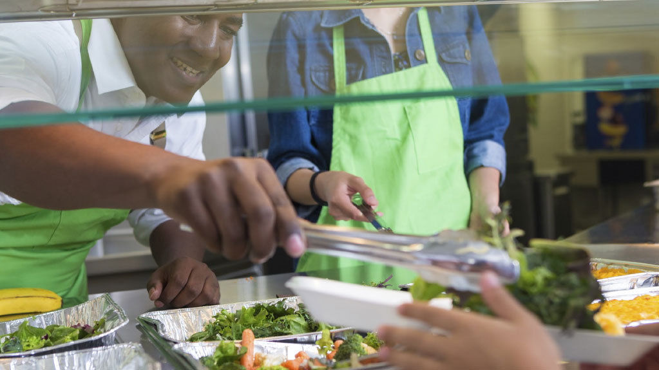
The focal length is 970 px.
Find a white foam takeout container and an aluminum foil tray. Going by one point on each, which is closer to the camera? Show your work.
White foam takeout container: at (354, 303), depth ≈ 100.4 cm
Aluminum foil tray: at (205, 314), depth ≈ 147.4 cm
Compare the depths: 100.4 < 147.4
Closer to the camera: white foam takeout container
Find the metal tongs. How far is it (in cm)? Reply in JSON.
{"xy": [419, 253], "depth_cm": 97.6}
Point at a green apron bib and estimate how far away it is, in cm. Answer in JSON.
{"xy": [398, 156], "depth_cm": 190.7}
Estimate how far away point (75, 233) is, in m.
1.619
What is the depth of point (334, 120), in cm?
187.1
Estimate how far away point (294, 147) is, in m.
1.833
